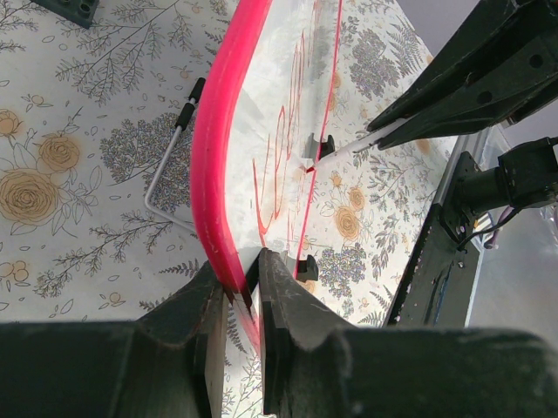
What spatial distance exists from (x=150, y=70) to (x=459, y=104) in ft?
0.84

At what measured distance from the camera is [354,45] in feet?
1.90

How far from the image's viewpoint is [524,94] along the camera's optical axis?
0.760 feet

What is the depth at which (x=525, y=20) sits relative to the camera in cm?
21.6

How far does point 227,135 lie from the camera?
0.08m

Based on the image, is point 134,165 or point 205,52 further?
point 205,52

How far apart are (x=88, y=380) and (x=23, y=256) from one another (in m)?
0.26

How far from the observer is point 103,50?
1.025ft

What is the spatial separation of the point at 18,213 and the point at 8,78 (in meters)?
0.10

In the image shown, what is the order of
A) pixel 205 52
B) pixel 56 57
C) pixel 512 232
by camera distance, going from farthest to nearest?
pixel 512 232 → pixel 205 52 → pixel 56 57

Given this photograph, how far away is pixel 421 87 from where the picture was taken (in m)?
0.26

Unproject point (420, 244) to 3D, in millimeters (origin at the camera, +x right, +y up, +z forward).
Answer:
(196, -50, 536)

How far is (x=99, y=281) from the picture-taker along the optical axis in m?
0.26

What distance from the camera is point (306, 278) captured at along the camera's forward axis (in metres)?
0.35

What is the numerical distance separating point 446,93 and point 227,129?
0.24 meters

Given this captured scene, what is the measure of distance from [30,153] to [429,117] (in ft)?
0.92

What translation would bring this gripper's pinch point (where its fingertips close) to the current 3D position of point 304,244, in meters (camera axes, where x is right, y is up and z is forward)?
(0.039, -0.017, 0.248)

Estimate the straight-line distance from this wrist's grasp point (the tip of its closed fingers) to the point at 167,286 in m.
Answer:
0.17

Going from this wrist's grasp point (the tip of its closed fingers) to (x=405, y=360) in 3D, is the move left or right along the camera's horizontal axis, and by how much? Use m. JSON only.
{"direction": "right", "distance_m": 0.023}

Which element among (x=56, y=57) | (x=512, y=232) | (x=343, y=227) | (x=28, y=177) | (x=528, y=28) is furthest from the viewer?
(x=512, y=232)

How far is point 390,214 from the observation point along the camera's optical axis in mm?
509

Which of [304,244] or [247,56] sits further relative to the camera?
[304,244]

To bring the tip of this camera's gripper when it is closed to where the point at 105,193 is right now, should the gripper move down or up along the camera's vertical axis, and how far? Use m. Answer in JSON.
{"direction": "up", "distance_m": 0.032}

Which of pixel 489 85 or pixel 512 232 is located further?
pixel 512 232

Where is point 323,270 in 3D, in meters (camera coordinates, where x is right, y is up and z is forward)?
(0.047, -0.066, 0.403)

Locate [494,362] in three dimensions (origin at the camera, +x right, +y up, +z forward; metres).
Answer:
(0.018, -0.013, 0.033)

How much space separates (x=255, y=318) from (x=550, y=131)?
928 millimetres
